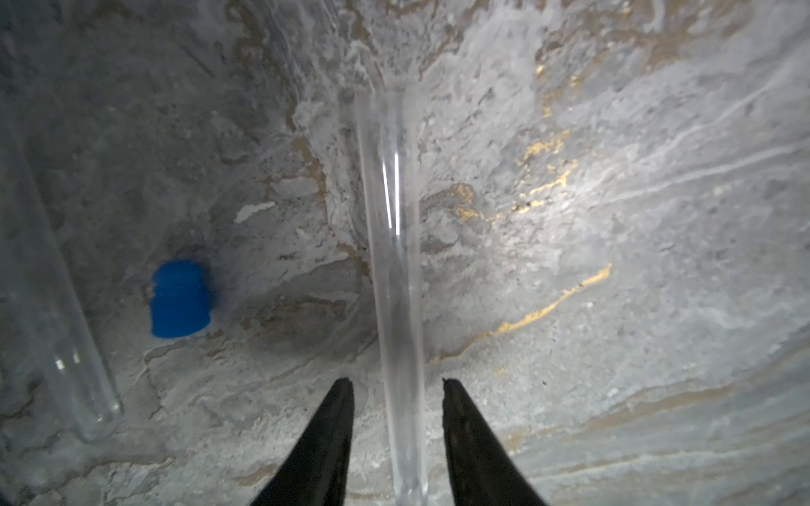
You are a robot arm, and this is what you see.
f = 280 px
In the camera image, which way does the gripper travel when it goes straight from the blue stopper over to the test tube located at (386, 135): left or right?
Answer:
right
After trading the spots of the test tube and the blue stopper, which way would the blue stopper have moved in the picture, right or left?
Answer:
right
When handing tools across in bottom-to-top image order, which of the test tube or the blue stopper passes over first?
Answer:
the blue stopper
